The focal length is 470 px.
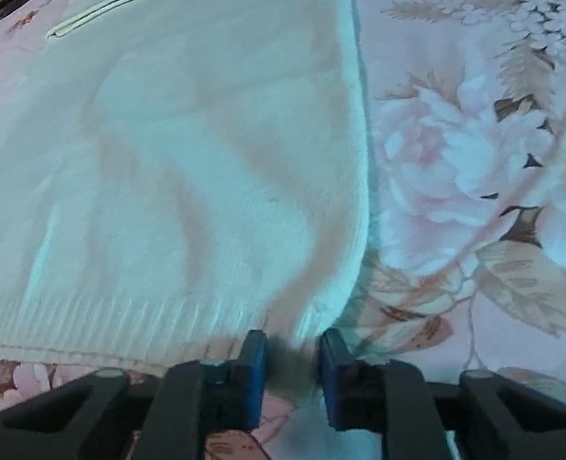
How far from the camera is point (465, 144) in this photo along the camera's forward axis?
0.184 metres

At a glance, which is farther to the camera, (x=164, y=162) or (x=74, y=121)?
(x=74, y=121)

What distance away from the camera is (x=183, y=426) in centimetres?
7.2

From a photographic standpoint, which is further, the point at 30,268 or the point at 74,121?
the point at 74,121

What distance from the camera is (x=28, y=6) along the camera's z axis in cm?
70.5

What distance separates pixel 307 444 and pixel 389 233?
82 mm

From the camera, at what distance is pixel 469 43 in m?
0.220

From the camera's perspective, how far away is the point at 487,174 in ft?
0.567

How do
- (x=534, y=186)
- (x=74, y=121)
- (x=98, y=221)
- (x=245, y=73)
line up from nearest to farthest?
(x=534, y=186) → (x=98, y=221) → (x=245, y=73) → (x=74, y=121)

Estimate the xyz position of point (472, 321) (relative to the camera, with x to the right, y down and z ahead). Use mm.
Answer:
(62, 30, 144)

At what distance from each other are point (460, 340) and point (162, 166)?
17.4 cm

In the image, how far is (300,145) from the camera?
215mm

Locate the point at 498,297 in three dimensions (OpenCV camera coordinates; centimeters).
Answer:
(7.1, 2.2, 14.5)

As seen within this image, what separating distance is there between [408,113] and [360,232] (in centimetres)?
6.7

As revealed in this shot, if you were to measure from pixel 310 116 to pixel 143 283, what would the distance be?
4.36 inches

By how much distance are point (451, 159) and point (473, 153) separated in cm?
1.0

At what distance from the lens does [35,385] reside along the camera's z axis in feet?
0.648

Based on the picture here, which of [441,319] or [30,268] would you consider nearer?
[441,319]

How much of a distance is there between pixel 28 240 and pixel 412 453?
0.875 feet

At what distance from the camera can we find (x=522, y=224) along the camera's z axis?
0.509 ft

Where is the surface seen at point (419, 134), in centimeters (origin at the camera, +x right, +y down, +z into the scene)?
(5.9, -4.2, 19.7)

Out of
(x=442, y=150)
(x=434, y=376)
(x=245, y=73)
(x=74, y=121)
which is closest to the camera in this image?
(x=434, y=376)

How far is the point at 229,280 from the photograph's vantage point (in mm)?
187
